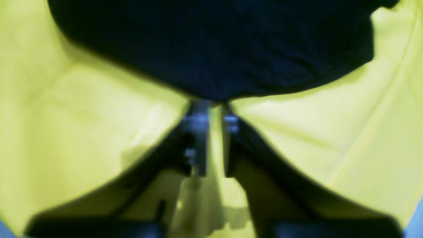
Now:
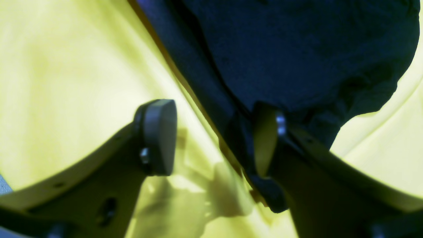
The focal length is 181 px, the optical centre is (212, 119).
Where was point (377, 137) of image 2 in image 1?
[372, 122]
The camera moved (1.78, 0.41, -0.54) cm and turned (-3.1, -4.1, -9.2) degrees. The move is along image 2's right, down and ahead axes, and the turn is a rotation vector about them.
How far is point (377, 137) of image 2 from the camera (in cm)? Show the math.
Same point in image 1: (372, 122)
Lens distortion: small
With the camera's turn undone = (372, 122) rotated by (3.1, 4.1, 9.2) degrees = (394, 140)
Shift in x = 394 - 377 = 17 px
Pixels from centre = 394 - 212 = 182 px
Depth = (focal length × move right - pixels from centre × move ahead) / shift = (181 × 1.78 - 182 × (-0.54)) / 17 = (322.18 - (-98.28)) / 17 = 420.46 / 17 = 24.7 cm
